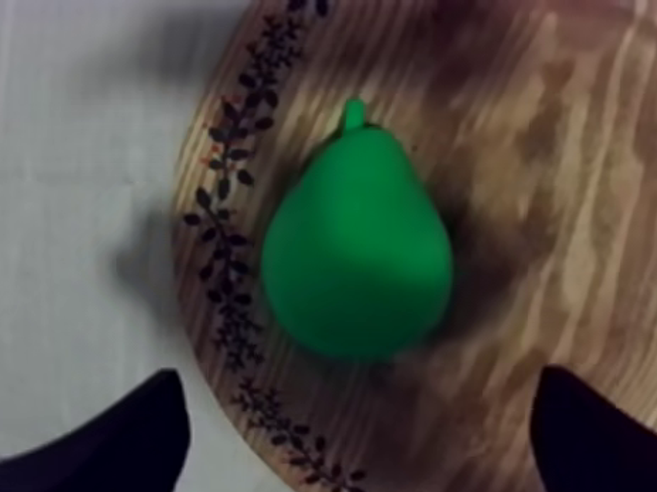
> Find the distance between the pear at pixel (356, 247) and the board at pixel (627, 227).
12.0 centimetres
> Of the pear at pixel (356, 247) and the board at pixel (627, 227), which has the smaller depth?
the pear
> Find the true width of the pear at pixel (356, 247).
6.4 centimetres
